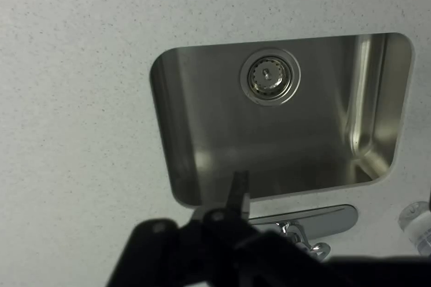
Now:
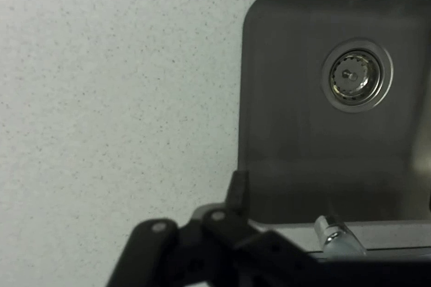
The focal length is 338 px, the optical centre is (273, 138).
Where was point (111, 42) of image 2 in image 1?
[55, 104]
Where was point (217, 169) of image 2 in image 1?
[153, 175]
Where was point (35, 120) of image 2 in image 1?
[14, 161]
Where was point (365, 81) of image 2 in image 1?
[280, 78]
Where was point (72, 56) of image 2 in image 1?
[29, 117]
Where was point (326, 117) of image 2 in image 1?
[251, 111]
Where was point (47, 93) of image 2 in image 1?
[18, 143]
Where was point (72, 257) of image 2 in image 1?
[63, 244]
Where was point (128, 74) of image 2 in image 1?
[72, 123]
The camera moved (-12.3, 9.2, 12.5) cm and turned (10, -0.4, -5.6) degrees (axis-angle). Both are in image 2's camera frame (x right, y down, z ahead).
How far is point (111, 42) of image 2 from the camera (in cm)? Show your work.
In image 1: (55, 104)
Lens distortion: small
Without the rotation = (55, 104) rotated by (-10, 0.4, 5.6) degrees = (61, 142)
Shift in y = 142 − 42 = 100 px
Pixels from centre = 142 − 138 = 4 px
Depth = (focal length × move down − pixels from centre × move ahead) / shift = (338 × 9.2 − 4 × 12.5) / 100 = (3109.6 − 50) / 100 = 3059.6 / 100 = 30.6 cm
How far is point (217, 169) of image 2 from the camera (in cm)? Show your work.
In image 1: (153, 175)
Lens distortion: small
Without the rotation = (153, 175) rotated by (-10, 0.4, 5.6) degrees = (146, 224)
Shift in x = 146 − 217 = -71 px
Pixels from centre = 146 − 273 = -127 px
Depth = (focal length × move right − pixels from centre × move ahead) / shift = (338 × (-12.3) − (-127) × 12.5) / (-71) = (-4157.4 − (-1587.5)) / (-71) = -2569.9 / (-71) = 36.2 cm
